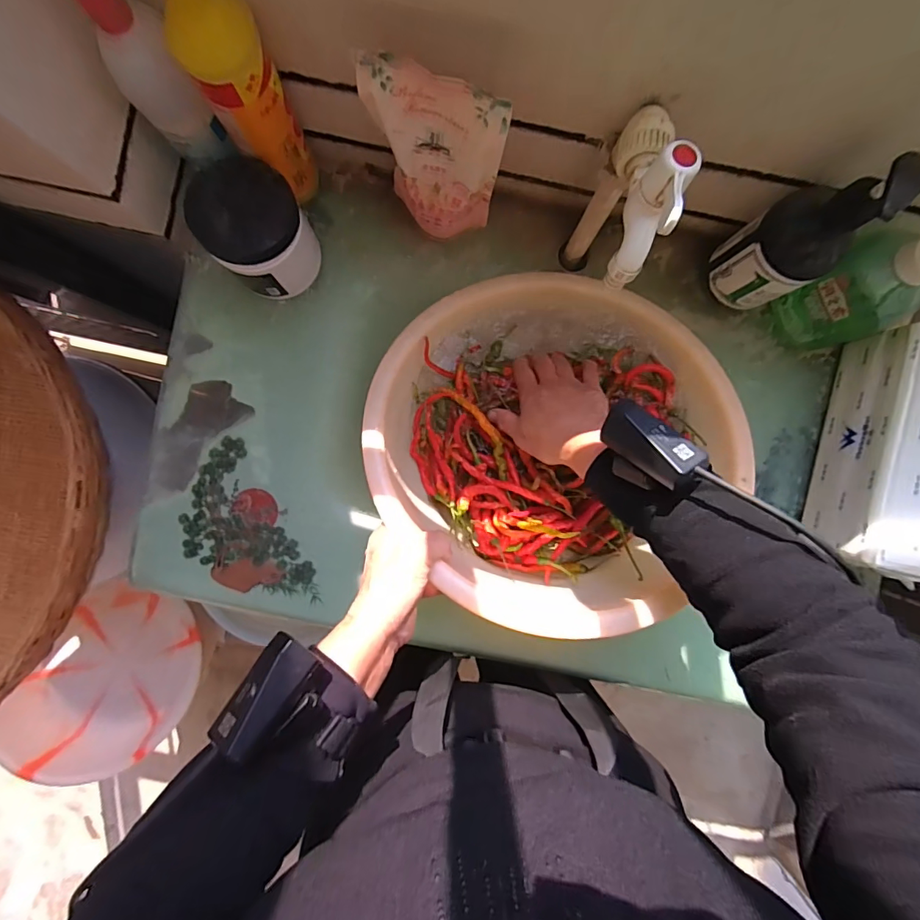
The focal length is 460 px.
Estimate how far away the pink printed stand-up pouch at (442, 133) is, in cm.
39.6
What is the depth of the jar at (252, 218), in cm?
43.0
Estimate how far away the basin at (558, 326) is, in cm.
43.0
